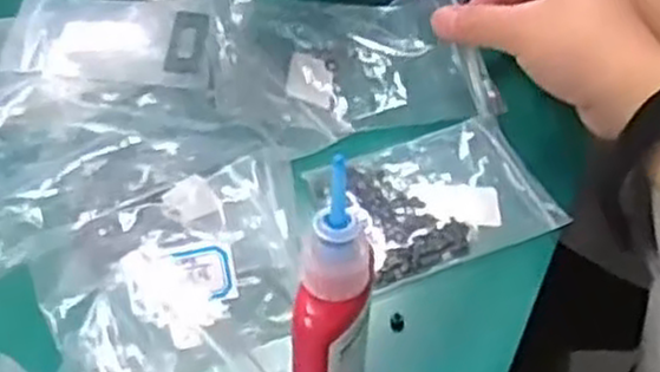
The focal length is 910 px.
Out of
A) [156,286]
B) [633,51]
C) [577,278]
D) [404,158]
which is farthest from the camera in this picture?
[577,278]

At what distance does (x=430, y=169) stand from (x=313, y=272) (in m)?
0.189

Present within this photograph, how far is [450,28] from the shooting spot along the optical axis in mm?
551

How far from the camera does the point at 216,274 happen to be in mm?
441

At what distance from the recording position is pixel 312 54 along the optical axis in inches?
22.96

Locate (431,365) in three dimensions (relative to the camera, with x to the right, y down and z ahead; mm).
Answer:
(50, 88, 451)

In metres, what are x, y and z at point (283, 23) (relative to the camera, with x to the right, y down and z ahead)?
(-0.030, -0.107, 0.598)

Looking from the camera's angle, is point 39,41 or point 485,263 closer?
point 485,263

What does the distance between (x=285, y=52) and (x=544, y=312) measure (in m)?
0.590

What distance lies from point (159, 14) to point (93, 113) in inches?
3.89

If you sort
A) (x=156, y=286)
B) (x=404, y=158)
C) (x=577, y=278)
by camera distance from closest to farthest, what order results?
(x=156, y=286) → (x=404, y=158) → (x=577, y=278)

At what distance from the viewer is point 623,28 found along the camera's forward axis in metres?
0.496

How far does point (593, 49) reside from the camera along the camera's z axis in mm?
497

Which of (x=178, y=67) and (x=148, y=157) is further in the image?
(x=178, y=67)

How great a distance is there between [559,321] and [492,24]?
1.975 feet

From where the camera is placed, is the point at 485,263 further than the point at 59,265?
Yes

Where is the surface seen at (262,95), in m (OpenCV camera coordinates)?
(-0.041, -0.056, 0.561)

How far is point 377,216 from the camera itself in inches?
19.99

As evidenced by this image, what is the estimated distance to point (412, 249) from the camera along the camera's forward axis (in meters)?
0.494

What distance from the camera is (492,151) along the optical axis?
1.781 ft

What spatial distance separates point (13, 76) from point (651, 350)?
1.612 ft

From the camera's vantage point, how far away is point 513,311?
473mm

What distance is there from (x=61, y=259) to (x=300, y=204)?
0.140 meters
